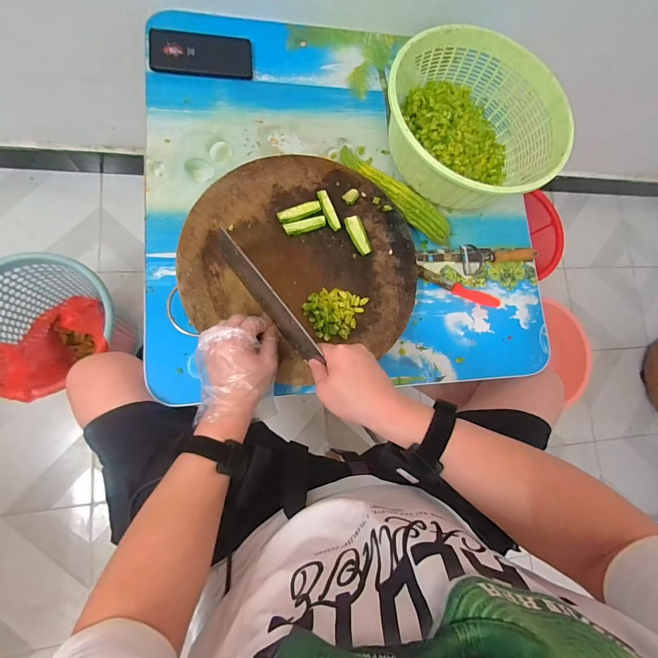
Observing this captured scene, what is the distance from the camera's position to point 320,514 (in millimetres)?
363

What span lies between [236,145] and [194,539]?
21.79 inches

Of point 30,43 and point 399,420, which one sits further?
point 30,43

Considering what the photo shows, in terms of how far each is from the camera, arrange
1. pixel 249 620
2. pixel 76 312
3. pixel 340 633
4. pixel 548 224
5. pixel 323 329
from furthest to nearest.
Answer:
pixel 548 224, pixel 76 312, pixel 323 329, pixel 249 620, pixel 340 633

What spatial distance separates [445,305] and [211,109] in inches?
19.84

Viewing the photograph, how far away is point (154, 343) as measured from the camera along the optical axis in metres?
0.50

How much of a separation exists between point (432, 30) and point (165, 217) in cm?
49.2

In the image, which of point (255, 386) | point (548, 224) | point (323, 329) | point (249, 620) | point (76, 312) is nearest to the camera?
point (249, 620)

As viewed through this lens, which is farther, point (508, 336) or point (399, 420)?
point (508, 336)

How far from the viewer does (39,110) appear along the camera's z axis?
2.729 feet

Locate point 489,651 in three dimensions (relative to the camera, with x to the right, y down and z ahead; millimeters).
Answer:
(88, 178, 192)

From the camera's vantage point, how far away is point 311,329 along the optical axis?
19.48 inches

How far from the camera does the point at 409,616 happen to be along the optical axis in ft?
0.79

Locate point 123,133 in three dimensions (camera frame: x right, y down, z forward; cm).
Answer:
(-49.9, -47.4, 84.5)

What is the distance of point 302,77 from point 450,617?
74.1 cm

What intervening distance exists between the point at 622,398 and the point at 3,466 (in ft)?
5.81

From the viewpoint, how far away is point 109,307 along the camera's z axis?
686mm

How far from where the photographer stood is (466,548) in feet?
0.88

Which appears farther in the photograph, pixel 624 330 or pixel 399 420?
pixel 624 330

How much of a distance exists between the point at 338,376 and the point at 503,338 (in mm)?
375

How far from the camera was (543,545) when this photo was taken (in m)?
0.30

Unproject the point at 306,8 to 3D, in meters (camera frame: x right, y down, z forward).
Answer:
(-0.038, -0.550, 0.598)

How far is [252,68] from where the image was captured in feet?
1.94
